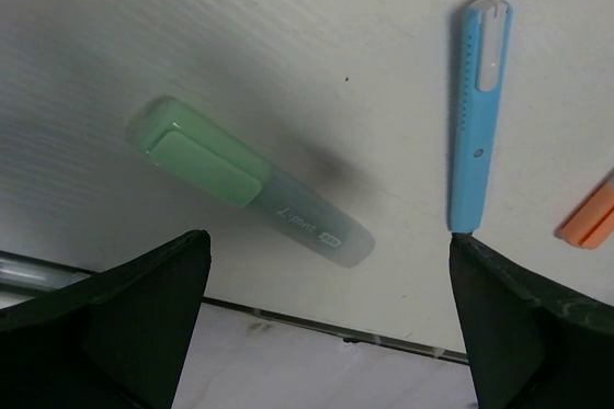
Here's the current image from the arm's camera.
Grasp planning: width of the mint green pen at [177, 138], in centimetres?
2.0 cm

Work out how far the light blue pen at [488, 15] is from the mint green pen at [177, 138].
(a) 11.7 cm
(b) 7.2 cm
(c) 18.9 cm
a

What's the depth to the light blue pen at [488, 15]?
(a) 9.0 cm
(b) 26.4 cm
(c) 15.4 cm
c

